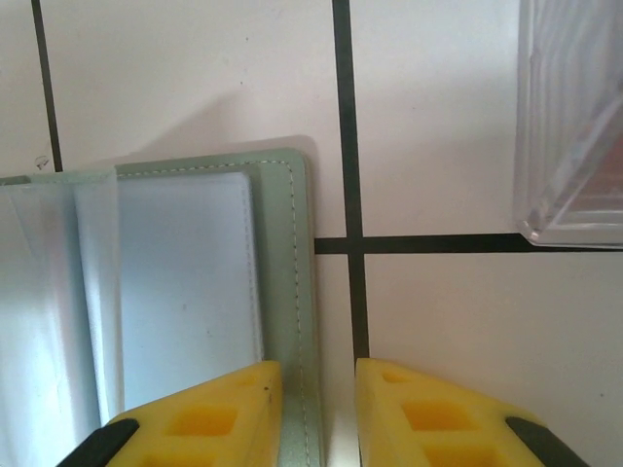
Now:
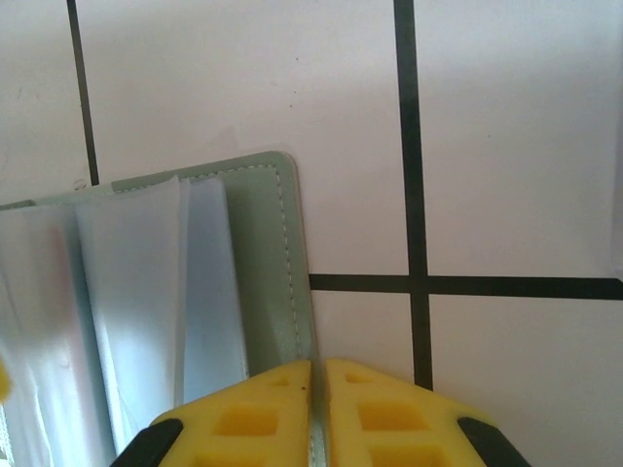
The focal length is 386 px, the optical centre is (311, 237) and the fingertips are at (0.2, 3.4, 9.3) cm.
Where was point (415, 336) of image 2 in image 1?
[353, 293]
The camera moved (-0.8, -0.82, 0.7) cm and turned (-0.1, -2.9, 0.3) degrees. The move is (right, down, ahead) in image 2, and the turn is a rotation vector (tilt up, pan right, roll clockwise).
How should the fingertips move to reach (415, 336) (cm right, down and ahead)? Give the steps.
Same point in image 1: (353, 293)
Lens distortion: small
Without the rotation = (353, 293) rotated by (0.1, 2.9, -0.3) degrees = (373, 292)
Shift in y = 292 - 336 = -44 px
Pixels from centre = 292 - 237 = 55 px
Depth = (focal length × move down - pixels from centre × move ahead) / shift = (386 × (-0.82) - 55 × 0.7) / (-44) = (-316.52 - 38.5) / (-44) = -355.02 / (-44) = 8.1 cm
Right of the camera = (x - centre x) × depth / focal length = (415 - 311) × 8.1 / 386 = 2.2 cm
Down from the camera = (y - centre y) × depth / focal length = (336 - 237) × 8.1 / 386 = 2.1 cm
From the fingertips = (right, down, depth) - fingertips = (2.2, 2.1, 8.1) - (0.2, 3.4, 9.3) = (2.0, -1.3, -1.2) cm
Between the fingers? maybe
